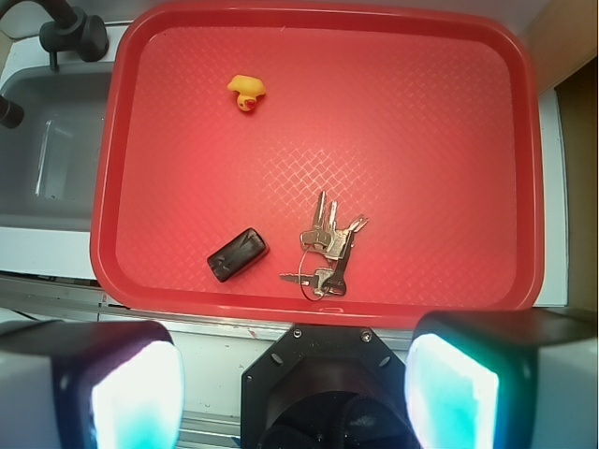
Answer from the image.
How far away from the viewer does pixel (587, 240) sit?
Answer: 26.2 cm.
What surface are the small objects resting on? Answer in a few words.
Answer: A red plastic tray
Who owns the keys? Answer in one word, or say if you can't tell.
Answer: Unknown; the photo can't tell.
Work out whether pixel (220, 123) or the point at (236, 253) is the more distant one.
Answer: The more distant is pixel (220, 123).
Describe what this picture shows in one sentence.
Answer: A small yellow rubber duck, a bunch of keys on a ring and a small dark rectangular object lie on a red tray, with parts of a gripper at the bottom of the view.
